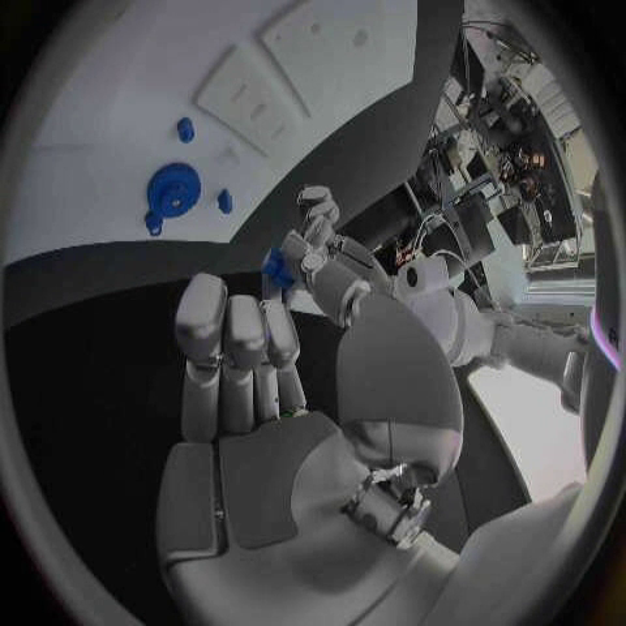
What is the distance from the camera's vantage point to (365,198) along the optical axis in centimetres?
51.1

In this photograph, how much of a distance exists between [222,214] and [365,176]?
0.34 metres

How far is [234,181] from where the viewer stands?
0.653ft

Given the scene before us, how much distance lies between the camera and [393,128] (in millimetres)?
240

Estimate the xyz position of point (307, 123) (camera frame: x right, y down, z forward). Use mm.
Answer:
(-1, -187, 170)

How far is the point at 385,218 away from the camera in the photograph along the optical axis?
48.07 inches

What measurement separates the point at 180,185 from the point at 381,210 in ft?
4.52

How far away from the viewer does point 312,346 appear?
1.40 m

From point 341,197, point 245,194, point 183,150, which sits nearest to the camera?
point 183,150

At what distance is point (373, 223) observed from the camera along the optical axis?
127.7 cm

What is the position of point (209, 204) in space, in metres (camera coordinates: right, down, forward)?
(-0.135, -0.119, 0.203)

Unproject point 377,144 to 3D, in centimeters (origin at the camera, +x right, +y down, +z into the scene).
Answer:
(13.8, -26.6, 27.2)

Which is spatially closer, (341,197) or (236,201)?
(236,201)

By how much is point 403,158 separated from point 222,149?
0.45 meters

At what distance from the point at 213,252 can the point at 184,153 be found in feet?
0.67

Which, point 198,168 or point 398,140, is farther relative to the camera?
point 398,140

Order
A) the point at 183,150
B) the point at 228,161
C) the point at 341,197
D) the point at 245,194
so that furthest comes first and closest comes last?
the point at 341,197 → the point at 245,194 → the point at 228,161 → the point at 183,150

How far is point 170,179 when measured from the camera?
0.391 ft

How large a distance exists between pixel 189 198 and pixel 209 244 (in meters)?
0.14

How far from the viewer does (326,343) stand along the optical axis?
5.116 ft

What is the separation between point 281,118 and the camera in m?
0.15

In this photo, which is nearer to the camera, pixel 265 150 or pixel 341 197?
pixel 265 150

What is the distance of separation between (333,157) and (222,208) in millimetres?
201
